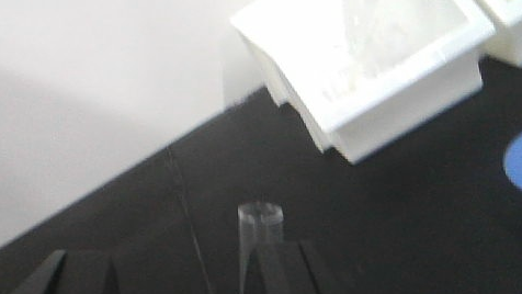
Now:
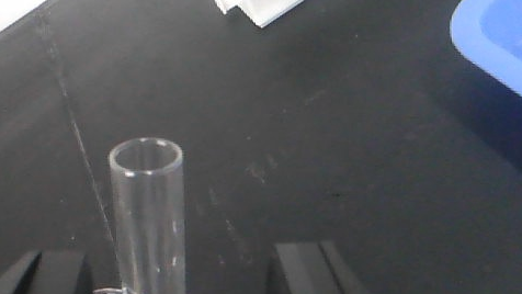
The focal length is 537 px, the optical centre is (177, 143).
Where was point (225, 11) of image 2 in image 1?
[323, 151]
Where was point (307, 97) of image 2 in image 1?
[391, 220]
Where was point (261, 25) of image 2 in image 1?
[352, 163]
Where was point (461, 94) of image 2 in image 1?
[521, 220]
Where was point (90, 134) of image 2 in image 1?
[206, 245]
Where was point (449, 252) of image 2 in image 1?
out of view
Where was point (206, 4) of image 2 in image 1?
[307, 146]
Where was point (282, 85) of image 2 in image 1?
[369, 210]
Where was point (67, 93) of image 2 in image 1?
[188, 213]
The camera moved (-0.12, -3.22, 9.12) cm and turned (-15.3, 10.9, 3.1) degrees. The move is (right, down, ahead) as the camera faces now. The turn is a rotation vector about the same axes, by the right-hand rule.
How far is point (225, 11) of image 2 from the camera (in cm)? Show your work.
Match in image 1: (323, 151)
Lens distortion: small
Without the rotation = (323, 151) rotated by (15.3, -10.9, -3.1) degrees = (216, 1)
Shift in y = 1 − 11 = -10 px
Pixels from centre = 1 − 143 = -142 px
Depth = (focal length × move down − pixels from centre × move ahead) / shift = (537 × (-3.22) − (-142) × 9.12) / (-10) = (-1729.14 − (-1295.04)) / (-10) = -434.1 / (-10) = 43.4 cm
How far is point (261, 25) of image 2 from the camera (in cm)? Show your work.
Match in image 1: (352, 163)
Lens distortion: small
Without the rotation = (352, 163) rotated by (15.3, -10.9, -3.1) degrees = (244, 13)
Shift in x = 244 − 261 = -17 px
Pixels from centre = 244 − 177 = 67 px
Depth = (focal length × move right − pixels from centre × move ahead) / shift = (537 × (-0.12) − 67 × 9.12) / (-17) = (-64.44 − 611.04) / (-17) = -675.48 / (-17) = 39.7 cm
